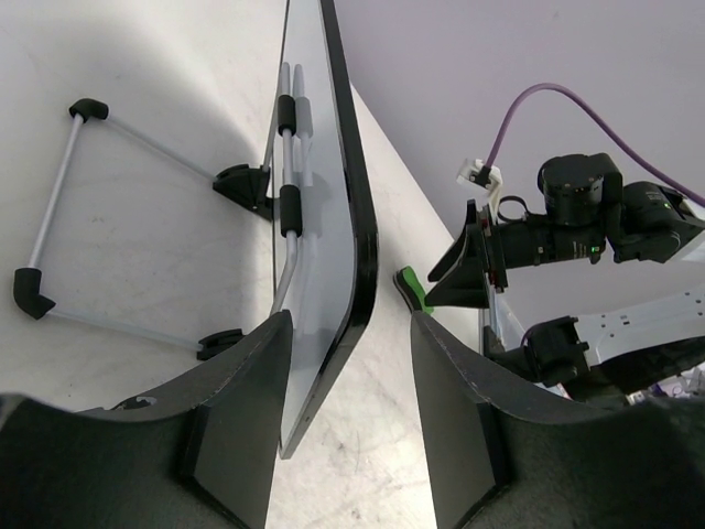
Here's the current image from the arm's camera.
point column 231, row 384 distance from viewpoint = 0.085m.
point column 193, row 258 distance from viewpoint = 0.311m.
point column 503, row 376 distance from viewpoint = 0.090m.
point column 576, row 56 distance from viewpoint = 0.725m.
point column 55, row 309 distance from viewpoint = 0.223m.
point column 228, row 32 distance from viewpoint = 0.497m.
